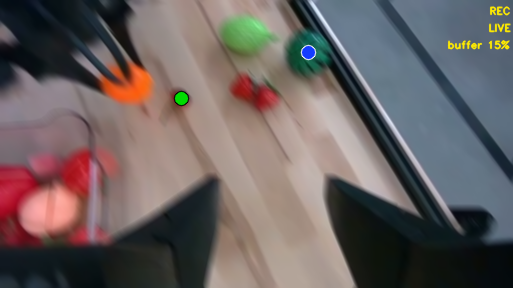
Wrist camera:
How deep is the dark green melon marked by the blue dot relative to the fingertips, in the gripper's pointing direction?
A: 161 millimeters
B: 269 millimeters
B
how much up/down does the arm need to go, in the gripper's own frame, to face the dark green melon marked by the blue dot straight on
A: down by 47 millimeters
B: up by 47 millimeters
B
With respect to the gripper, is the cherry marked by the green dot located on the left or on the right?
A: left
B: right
A
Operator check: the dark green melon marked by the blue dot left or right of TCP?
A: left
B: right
B
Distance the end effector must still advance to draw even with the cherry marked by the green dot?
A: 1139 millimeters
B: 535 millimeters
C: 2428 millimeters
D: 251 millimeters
D
